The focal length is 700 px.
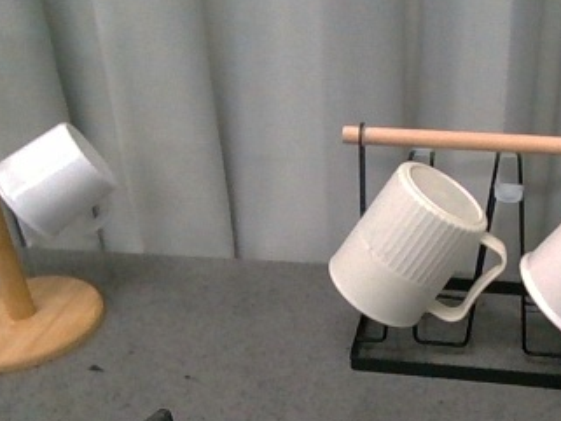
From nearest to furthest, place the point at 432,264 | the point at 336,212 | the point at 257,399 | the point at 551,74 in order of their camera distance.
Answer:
the point at 432,264 → the point at 257,399 → the point at 551,74 → the point at 336,212

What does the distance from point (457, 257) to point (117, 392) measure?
0.28 meters

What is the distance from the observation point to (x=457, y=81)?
0.61m

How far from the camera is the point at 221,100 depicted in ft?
2.19

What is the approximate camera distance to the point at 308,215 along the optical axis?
2.257 ft

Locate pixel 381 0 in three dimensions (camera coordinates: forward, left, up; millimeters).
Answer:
(588, -85, 174)

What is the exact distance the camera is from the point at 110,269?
71.7 centimetres

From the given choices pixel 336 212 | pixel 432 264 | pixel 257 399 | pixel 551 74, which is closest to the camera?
pixel 432 264

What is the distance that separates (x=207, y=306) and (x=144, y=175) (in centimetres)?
14.3

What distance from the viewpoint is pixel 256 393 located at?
52.8 centimetres

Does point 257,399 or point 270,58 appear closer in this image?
point 257,399

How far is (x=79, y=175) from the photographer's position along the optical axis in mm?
565

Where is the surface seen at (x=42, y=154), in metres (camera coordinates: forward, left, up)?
(0.566, 0.177, 0.041)

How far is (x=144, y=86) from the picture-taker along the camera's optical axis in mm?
646

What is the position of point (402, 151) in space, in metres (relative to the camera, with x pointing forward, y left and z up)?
(0.554, -0.098, 0.047)

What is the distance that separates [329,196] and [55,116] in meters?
0.26

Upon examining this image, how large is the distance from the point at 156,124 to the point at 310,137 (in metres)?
0.14

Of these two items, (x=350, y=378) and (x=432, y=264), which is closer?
(x=432, y=264)

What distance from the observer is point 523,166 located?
0.54 m

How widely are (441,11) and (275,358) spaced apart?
0.32m

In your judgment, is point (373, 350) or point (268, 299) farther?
point (268, 299)

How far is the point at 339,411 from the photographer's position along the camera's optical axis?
50.2 centimetres

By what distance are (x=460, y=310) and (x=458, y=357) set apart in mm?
51
